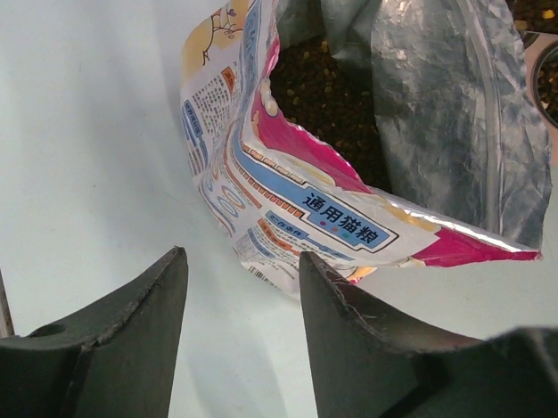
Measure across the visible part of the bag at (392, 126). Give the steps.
Real span ≈ 27.8 cm
Endpoints: (189, 158), (532, 105)
Apparent span = √((532 − 189)² + (158 − 105)²) = 347 px
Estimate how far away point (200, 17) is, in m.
0.526
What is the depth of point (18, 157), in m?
0.505
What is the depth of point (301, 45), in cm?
38.1
